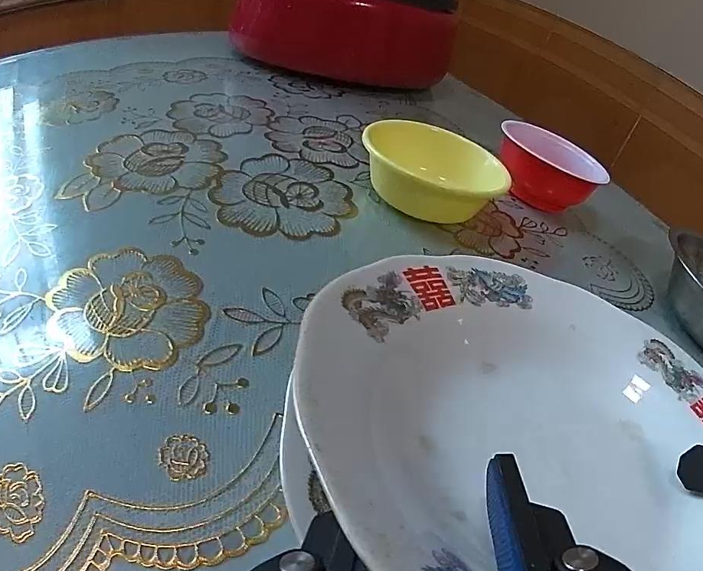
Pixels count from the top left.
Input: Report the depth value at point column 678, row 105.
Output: 103.2 centimeters
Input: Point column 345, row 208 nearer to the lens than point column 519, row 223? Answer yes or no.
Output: Yes
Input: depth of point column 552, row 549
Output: 7.2 centimeters
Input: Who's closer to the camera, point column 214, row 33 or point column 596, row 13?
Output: Point column 214, row 33
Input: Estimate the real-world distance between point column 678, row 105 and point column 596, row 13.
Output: 39.5 centimeters
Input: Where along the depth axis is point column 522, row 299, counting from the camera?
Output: 18.1 centimeters
